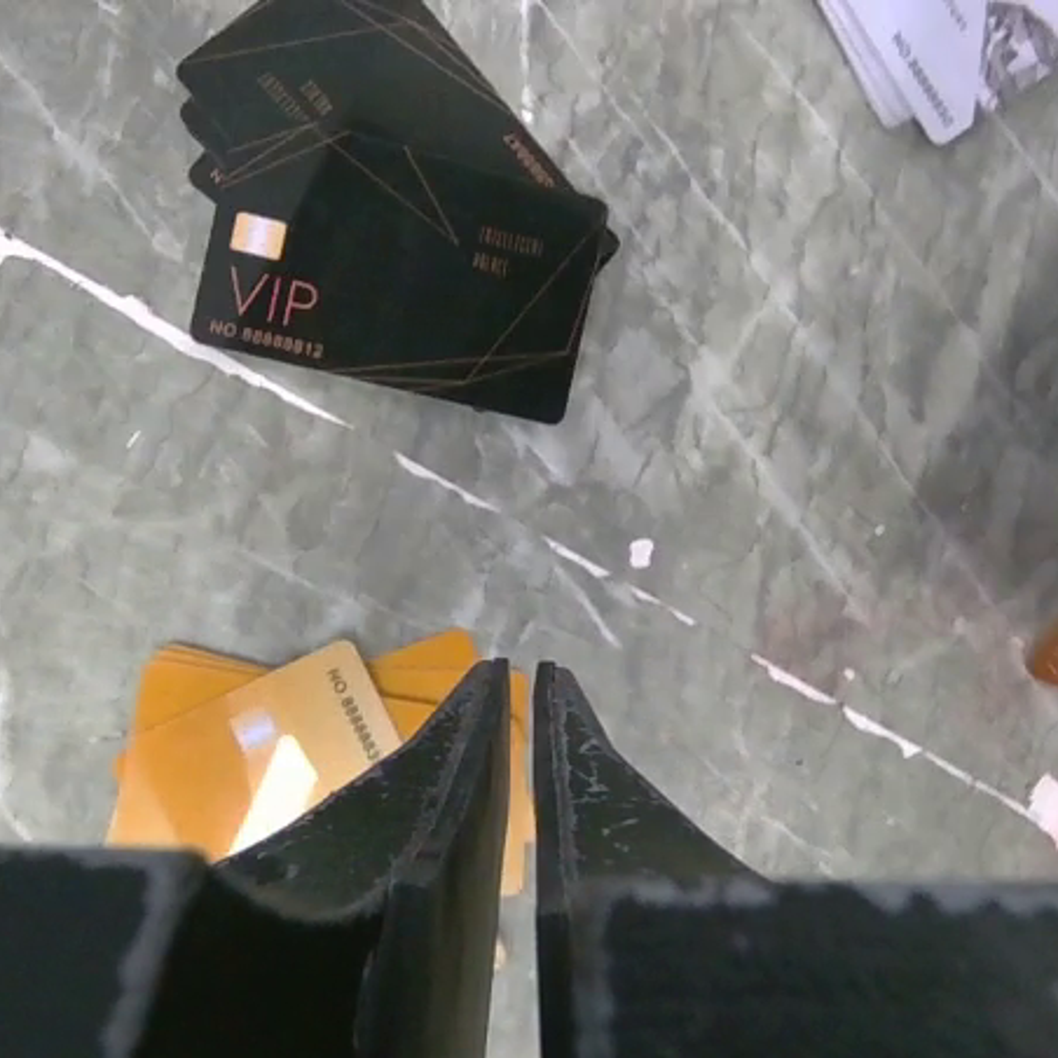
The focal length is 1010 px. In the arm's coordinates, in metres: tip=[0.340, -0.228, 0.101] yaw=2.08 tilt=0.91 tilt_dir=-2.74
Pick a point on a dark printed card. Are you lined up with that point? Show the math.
Dark printed card: pixel (396, 275)
Where the gripper would land if it went straight down: (488, 646)
Offset right in the image: about -0.022 m
Offset up in the image: about 0.084 m
Image right, in the arm's axes = (cos(yaw), sin(yaw)) = (cos(2.08), sin(2.08)) = (-0.487, 0.873)
Image up, in the arm's axes = (-sin(yaw), cos(yaw)) = (-0.873, -0.487)
Move = offset right * image right + offset up * image up = -0.022 * (-0.487, 0.873) + 0.084 * (-0.873, -0.487) = (-0.063, -0.060) m
Goal = tip + move = (0.340, -0.228) + (-0.063, -0.060) = (0.277, -0.288) m
Length of the move = sqrt((-0.063)^2 + (-0.060)^2) = 0.087 m
Lined up (within 0.02 m)? 0.087 >= 0.02, so no
